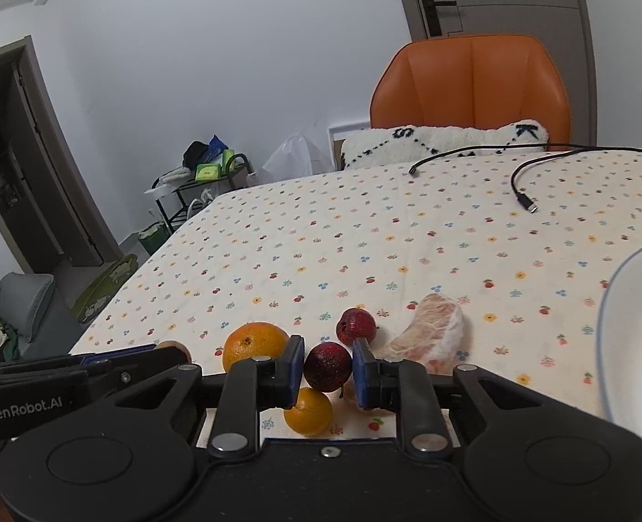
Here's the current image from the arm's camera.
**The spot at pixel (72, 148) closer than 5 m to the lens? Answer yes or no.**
yes

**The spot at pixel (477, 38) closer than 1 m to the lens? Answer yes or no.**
yes

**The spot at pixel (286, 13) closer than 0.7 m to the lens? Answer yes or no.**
no

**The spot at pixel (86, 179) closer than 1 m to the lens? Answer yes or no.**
no

